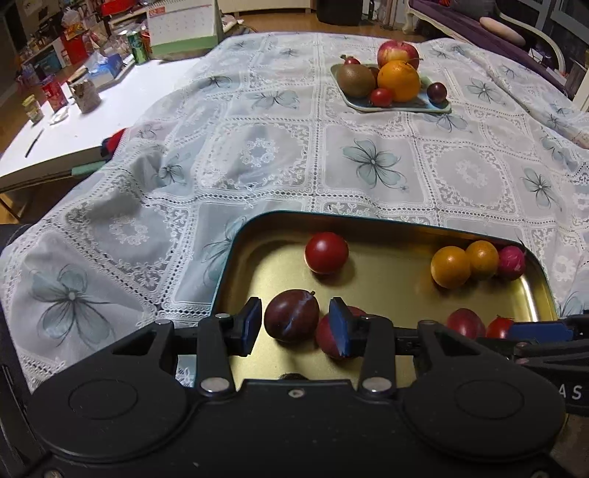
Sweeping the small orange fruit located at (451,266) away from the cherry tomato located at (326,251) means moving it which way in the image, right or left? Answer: right
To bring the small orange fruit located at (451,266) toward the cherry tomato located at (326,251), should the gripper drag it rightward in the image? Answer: no
